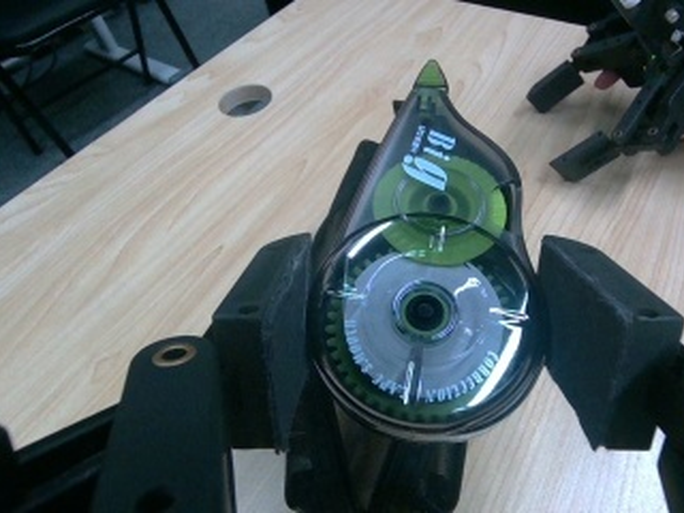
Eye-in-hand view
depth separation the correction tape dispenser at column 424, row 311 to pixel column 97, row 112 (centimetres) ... 147.2
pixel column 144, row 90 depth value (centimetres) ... 160.4
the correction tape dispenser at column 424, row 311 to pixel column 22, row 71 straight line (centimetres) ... 218.5
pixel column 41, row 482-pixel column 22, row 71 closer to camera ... pixel column 41, row 482
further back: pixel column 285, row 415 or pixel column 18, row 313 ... pixel column 18, row 313
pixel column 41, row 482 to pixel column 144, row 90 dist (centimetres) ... 175.5
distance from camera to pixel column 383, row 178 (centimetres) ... 10.7
